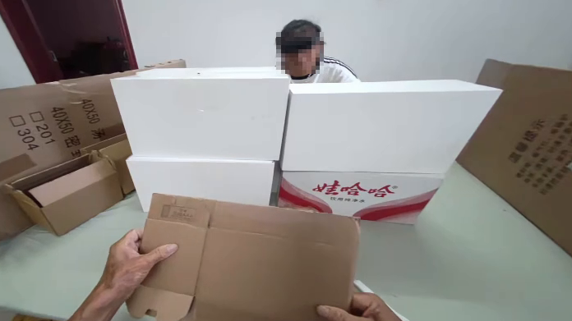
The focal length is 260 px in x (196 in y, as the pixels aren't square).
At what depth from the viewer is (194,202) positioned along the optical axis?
14.89 inches

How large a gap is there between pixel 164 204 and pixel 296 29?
1109mm

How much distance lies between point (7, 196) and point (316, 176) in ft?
2.431

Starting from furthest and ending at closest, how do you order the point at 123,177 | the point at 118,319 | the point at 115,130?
the point at 115,130 > the point at 123,177 > the point at 118,319

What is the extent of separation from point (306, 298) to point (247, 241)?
0.392 ft

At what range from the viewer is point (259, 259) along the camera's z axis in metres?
0.354

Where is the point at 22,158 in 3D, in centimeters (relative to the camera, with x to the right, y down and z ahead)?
(-64.0, -1.2, 50.4)

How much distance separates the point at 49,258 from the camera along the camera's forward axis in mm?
470

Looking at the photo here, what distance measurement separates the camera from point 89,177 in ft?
1.807

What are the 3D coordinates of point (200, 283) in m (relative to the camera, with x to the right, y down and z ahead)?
(-0.125, 0.242, 0.347)

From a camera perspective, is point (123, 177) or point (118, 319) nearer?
point (118, 319)

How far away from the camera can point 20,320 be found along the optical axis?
1.663ft

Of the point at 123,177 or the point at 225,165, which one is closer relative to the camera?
the point at 225,165

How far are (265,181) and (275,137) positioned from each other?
0.146 m

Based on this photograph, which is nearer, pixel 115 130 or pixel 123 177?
pixel 123 177

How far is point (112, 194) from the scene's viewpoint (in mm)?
649

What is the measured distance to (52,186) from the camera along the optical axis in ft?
1.598

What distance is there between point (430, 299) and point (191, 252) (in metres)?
0.492

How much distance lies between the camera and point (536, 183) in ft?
2.669

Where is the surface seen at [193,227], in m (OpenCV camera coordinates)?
(-0.142, 0.137, 0.370)

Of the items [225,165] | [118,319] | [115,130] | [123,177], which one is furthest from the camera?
[115,130]

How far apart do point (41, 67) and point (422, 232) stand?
8.657 feet

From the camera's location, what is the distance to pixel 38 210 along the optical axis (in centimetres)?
45.0
